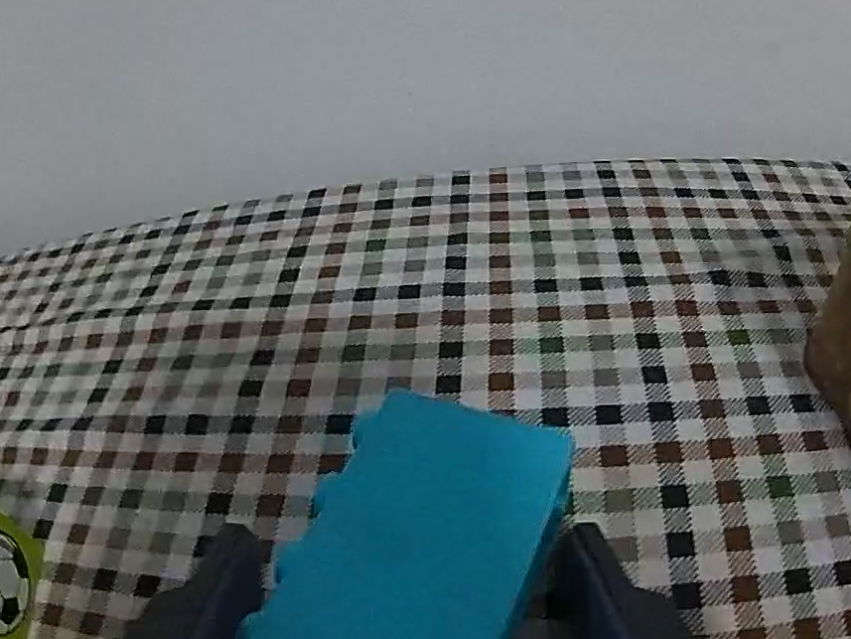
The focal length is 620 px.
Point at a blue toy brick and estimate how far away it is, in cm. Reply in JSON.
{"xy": [384, 628], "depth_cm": 10.0}
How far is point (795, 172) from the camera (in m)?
0.218
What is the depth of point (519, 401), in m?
0.163
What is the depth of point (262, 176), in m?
0.243
